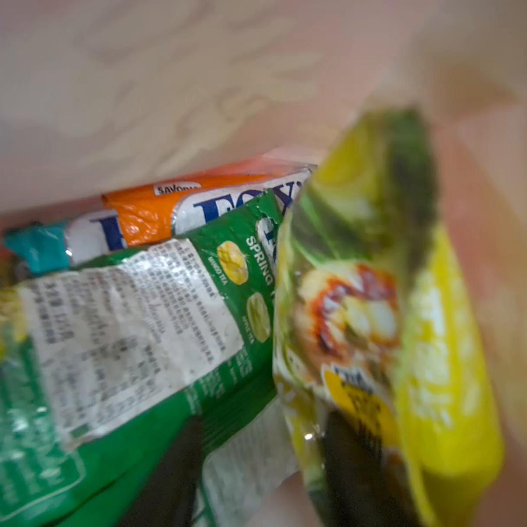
**Question:** The green packet located at column 30, row 442: left or right of the hand?
A: right
B: left
**Answer:** B

